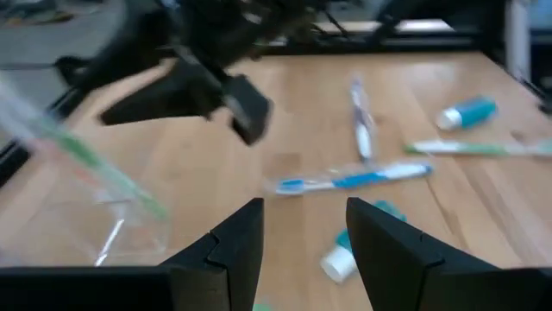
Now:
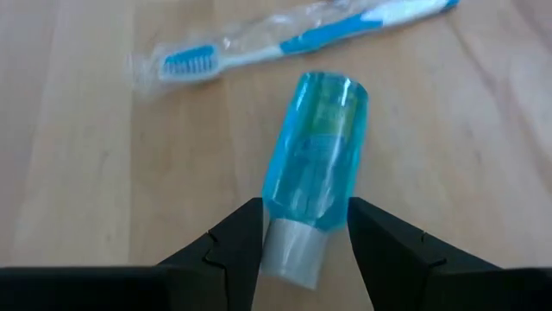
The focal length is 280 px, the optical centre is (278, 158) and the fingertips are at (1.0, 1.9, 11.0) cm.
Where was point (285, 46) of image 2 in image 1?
[335, 183]
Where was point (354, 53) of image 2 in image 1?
[373, 191]
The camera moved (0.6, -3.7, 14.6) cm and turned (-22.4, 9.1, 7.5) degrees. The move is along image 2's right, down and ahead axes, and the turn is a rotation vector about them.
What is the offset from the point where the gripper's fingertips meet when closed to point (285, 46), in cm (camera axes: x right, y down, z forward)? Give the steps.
Same point in image 1: (335, 183)
Lens distortion: small
With the camera's turn undone = (335, 183) rotated by (22.4, -9.1, -7.5) degrees = (286, 66)
Disparity in y = 66 - 46 = 20 px
Pixels from centre = 66 - 158 = -92 px
Depth = (focal length · move down - pixels from centre · move ahead) / disparity = (280 · (-3.7) - (-92) · 14.6) / 20 = (-1036 - (-1343.2)) / 20 = 307.2 / 20 = 15.4 cm
Right of the camera = (x - centre x) · depth / focal length = (285 - 278) · 15.4 / 280 = 0.4 cm
Down from the camera = (y - centre y) · depth / focal length = (46 - 158) · 15.4 / 280 = -6.2 cm
From the fingertips = (right, down, depth) - fingertips = (0.4, -6.2, 15.4) - (1.0, 1.9, 11.0) = (-0.6, -8.1, 4.4) cm
Between the fingers? no
